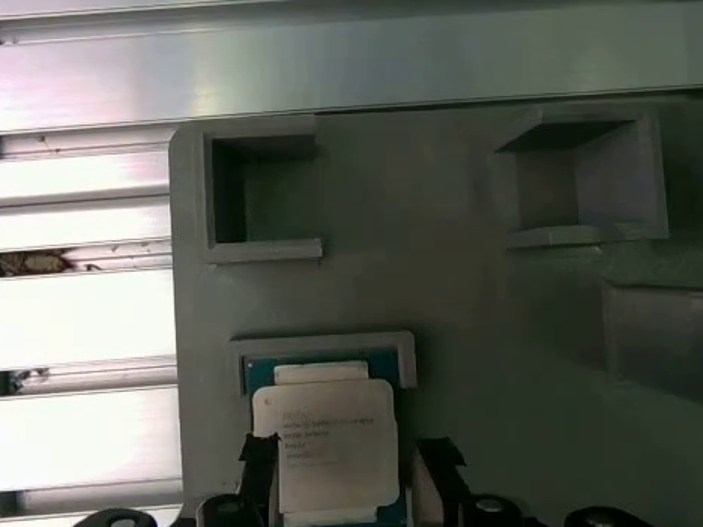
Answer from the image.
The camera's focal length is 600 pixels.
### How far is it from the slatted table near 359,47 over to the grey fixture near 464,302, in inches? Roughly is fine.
4 inches

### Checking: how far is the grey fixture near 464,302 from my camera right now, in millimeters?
199 millimeters

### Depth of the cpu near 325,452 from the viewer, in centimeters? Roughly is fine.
18 centimeters

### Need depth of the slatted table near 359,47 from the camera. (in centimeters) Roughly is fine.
20 centimeters

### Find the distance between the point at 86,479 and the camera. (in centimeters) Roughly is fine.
20 centimeters

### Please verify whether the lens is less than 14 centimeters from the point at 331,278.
no

